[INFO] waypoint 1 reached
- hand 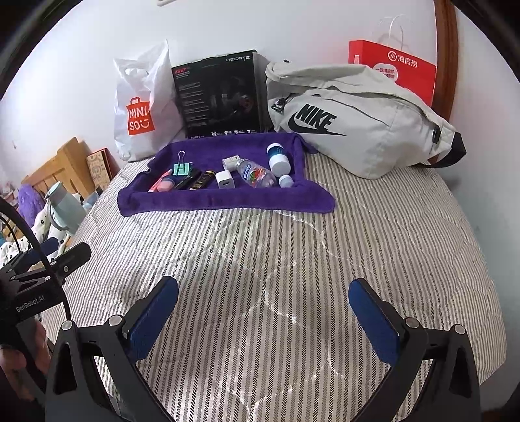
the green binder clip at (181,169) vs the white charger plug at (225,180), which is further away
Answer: green binder clip
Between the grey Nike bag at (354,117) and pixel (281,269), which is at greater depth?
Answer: grey Nike bag at (354,117)
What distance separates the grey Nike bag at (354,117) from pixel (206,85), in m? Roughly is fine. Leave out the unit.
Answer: 0.35
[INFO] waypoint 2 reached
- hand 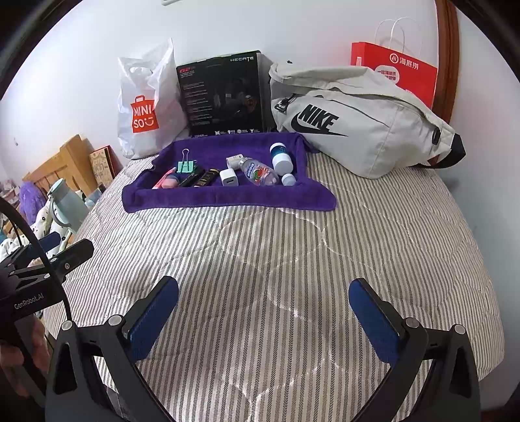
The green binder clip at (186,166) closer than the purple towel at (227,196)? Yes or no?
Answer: no
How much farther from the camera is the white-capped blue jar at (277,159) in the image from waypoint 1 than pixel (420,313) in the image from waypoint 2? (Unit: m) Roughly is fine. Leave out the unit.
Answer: 0.17
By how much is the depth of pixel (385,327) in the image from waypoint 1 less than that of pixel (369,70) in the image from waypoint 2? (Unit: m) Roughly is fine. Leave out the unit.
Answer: 0.21
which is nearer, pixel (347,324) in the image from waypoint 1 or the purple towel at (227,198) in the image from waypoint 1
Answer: pixel (347,324) in the image from waypoint 1
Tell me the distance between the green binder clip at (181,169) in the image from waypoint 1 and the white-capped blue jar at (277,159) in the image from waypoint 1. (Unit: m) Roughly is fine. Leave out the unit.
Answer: 0.21
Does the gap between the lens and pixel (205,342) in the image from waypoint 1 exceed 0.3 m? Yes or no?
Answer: no
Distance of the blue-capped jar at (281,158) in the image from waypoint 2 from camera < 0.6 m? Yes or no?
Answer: yes
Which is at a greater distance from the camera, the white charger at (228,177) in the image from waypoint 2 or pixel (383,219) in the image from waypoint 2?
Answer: white charger at (228,177) in the image from waypoint 2
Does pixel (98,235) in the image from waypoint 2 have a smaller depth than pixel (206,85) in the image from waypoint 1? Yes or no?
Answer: yes
